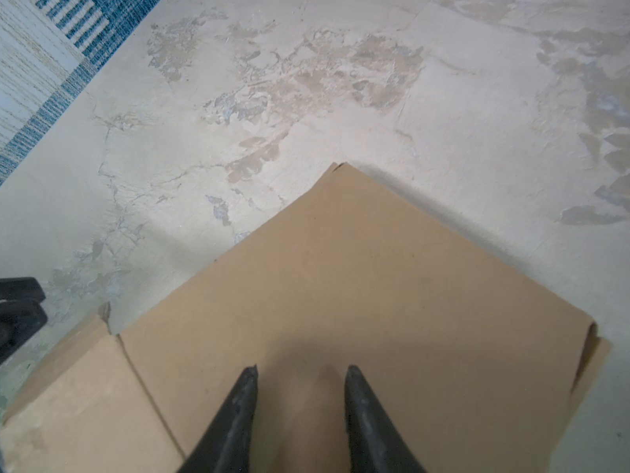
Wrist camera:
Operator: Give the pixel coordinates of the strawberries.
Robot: Not in view.
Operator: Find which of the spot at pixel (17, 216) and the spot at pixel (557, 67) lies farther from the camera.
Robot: The spot at pixel (17, 216).
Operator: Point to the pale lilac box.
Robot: No pale lilac box in view.
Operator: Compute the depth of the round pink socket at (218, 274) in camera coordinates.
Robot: Round pink socket not found.
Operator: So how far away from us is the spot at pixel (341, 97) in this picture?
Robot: Approx. 26.3 centimeters.
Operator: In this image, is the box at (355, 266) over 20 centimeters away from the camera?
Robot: No.
